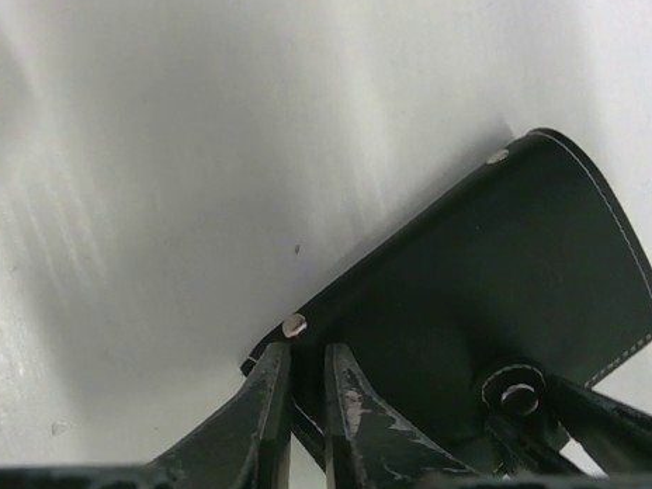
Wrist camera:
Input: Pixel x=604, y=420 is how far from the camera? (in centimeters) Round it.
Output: I'd estimate 14 centimeters.
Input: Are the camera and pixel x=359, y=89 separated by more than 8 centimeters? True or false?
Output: True
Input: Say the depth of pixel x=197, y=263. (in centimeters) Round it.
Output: The camera is 14 centimeters from pixel x=197, y=263.
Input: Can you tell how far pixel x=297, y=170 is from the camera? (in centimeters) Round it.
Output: I'd estimate 15 centimeters.
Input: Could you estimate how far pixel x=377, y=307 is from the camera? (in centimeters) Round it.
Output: I'd estimate 15 centimeters.
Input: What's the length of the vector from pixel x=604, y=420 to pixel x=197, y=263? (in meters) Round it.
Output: My estimate is 0.10 meters.
